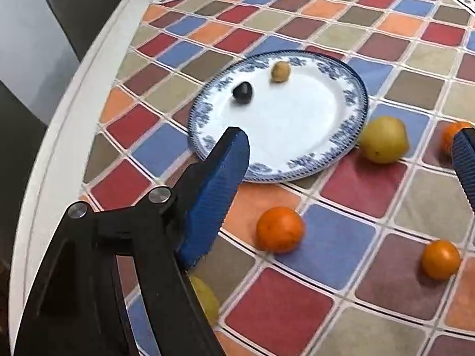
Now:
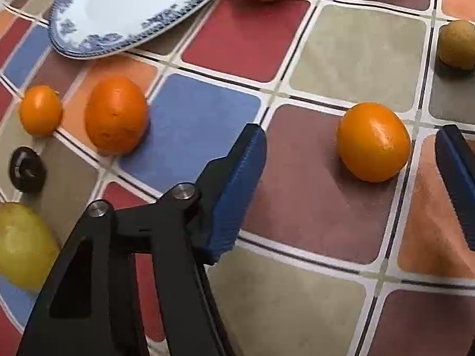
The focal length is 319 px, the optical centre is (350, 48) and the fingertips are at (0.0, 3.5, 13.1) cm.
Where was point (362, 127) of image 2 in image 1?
[436, 250]
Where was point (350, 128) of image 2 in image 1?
[429, 251]
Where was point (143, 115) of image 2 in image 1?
[303, 233]
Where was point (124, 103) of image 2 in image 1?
[295, 226]
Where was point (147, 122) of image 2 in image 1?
[302, 236]
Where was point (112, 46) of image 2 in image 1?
[266, 177]
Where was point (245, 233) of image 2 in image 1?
[360, 301]
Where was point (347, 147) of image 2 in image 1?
[428, 262]
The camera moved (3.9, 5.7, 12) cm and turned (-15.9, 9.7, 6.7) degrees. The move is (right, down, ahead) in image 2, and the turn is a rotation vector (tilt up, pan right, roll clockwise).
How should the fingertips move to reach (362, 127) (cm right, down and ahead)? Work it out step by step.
Match in image 1: (436, 250)
Lens distortion: too large to triangulate
Depth ≈ 12.4 cm
Right of the camera = (x − centre x) × depth ÷ focal length = (362 − 350) × 12.4 ÷ 319 = 0.5 cm
Down from the camera = (y − centre y) × depth ÷ focal length = (127 − 48) × 12.4 ÷ 319 = 3.1 cm
Offset = (right, down, depth) − fingertips = (0.5, 3.1, 12.4) − (0.0, 3.5, 13.1) = (0.5, -0.4, -0.7) cm
Between the fingers? yes
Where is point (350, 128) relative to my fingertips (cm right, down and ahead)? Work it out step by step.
Match in image 1: (429, 251)
Lens distortion: too large to triangulate
Depth ≈ 12.5 cm
Right of the camera = (x − centre x) × depth ÷ focal length = (350 − 350) × 12.5 ÷ 319 = 0.0 cm
Down from the camera = (y − centre y) × depth ÷ focal length = (128 − 48) × 12.5 ÷ 319 = 3.1 cm
Offset = (right, down, depth) − fingertips = (0.0, 3.1, 12.5) − (0.0, 3.5, 13.1) = (0.0, -0.4, -0.6) cm
Between the fingers? yes
